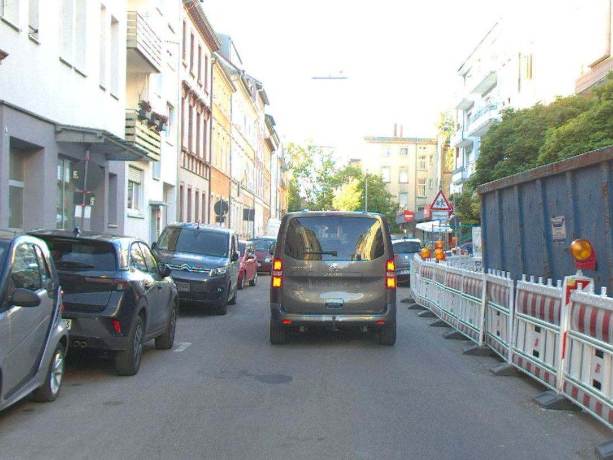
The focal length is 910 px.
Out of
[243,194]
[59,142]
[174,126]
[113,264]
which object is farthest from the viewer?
[243,194]

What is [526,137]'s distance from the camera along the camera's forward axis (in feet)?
76.1

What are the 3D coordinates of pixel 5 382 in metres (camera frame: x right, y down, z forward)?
(-2.36, 1.14, 7.36)

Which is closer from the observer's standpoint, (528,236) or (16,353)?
(16,353)

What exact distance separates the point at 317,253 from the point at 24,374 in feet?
17.3

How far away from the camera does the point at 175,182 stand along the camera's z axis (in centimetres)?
3610

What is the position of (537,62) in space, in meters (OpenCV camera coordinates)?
(11.78, -8.13, 45.84)

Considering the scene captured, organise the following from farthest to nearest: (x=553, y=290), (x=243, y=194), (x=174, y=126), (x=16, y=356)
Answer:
(x=243, y=194) > (x=174, y=126) > (x=553, y=290) > (x=16, y=356)

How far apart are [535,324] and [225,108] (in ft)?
150

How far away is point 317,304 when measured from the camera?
12.5 metres

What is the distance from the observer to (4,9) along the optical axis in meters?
17.2

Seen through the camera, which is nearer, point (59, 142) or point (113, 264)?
point (113, 264)

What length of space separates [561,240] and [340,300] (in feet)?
11.9

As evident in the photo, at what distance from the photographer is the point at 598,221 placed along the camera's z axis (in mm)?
8716

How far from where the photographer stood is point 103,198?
22.8 m

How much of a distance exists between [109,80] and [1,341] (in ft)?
59.4

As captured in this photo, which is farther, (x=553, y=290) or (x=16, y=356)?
(x=553, y=290)

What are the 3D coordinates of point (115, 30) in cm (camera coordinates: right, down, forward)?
(-527, -528, 2582)

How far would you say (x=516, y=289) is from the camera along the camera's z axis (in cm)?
1098

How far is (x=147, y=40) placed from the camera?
28110 mm

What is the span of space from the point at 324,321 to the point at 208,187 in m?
35.0

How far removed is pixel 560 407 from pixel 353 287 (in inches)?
176

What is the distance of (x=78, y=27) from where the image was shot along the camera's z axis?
22.1 meters
